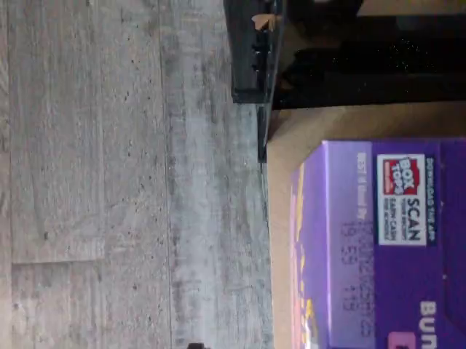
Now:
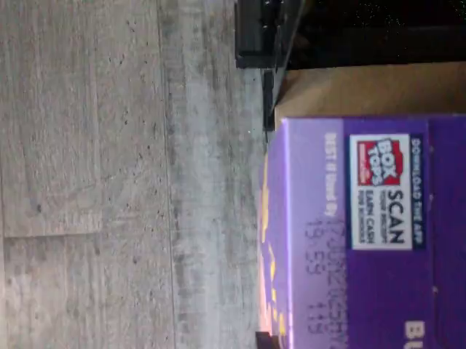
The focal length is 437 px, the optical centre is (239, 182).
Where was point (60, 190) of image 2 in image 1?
[65, 218]
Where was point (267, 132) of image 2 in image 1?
[262, 164]
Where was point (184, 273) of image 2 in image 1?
[182, 299]
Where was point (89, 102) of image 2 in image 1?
[95, 135]
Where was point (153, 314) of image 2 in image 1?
[152, 339]
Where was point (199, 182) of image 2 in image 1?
[198, 211]
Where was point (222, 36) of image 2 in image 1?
[220, 74]
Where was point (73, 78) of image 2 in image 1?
[80, 113]
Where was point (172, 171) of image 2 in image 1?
[171, 201]
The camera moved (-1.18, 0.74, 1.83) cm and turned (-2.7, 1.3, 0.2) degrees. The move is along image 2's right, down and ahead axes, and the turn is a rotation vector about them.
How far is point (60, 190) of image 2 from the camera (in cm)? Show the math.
Same point in image 1: (65, 218)
Lens distortion: small
With the camera's turn undone = (65, 218) rotated by (2.7, -1.3, -0.2) degrees = (54, 198)
Parallax in y = 198 - 190 = 8 px, too small to triangulate
Depth by eye ≈ 37.6 cm
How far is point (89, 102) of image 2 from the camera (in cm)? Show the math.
Same point in image 1: (95, 135)
Lens distortion: small
With the camera's turn undone = (95, 135) rotated by (2.7, -1.3, -0.2) degrees = (83, 114)
Parallax in y = 114 - 102 = 12 px
Pixels from centre = 114 - 182 = -68 px
Depth = (focal length × move down - pixels from centre × move ahead) / parallax = (437 × 0.74 - (-68) × 1.83) / 12 = (323.38 - (-124.44)) / 12 = 447.82 / 12 = 37.3 cm
